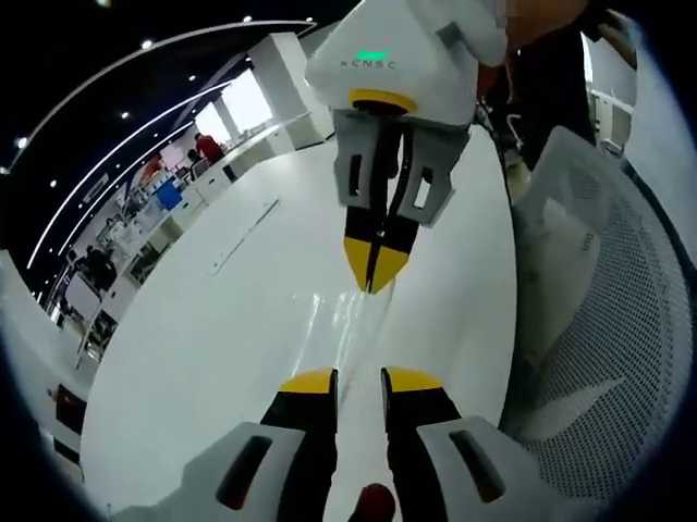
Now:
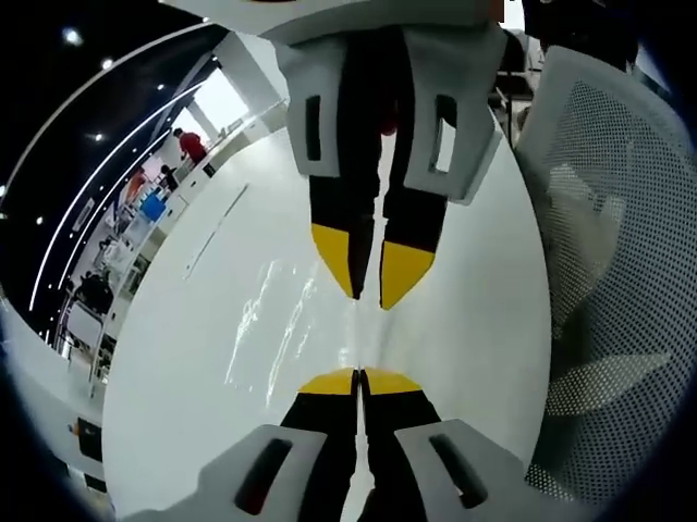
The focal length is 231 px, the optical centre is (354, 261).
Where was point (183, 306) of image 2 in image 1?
[210, 299]
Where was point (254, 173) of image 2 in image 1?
[286, 190]
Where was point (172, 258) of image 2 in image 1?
[194, 252]
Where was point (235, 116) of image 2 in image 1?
[259, 121]
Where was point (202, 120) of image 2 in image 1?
[225, 117]
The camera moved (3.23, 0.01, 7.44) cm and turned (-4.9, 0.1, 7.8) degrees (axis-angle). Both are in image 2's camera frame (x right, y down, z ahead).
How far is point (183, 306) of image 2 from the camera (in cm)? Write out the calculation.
Same point in image 1: (210, 299)
Lens distortion: too large to triangulate
Depth ~ 34.4 cm
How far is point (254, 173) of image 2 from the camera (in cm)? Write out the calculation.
Same point in image 1: (286, 190)
Lens distortion: too large to triangulate
Depth ~ 58.1 cm
